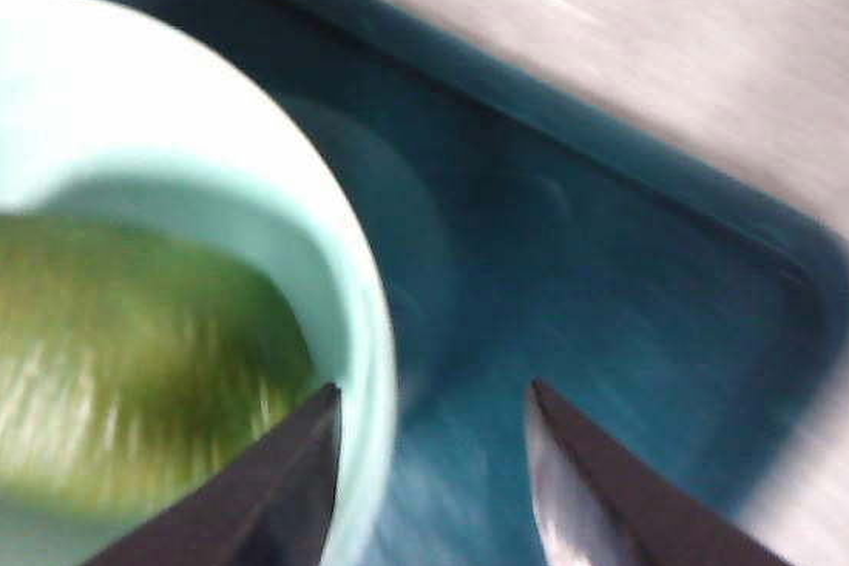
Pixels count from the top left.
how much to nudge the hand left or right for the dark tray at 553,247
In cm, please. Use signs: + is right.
+2.7

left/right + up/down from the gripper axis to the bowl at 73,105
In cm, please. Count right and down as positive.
-6.6, -4.9

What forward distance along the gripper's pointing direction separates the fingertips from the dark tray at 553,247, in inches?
1.6

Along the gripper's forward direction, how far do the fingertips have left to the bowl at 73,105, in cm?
2.4

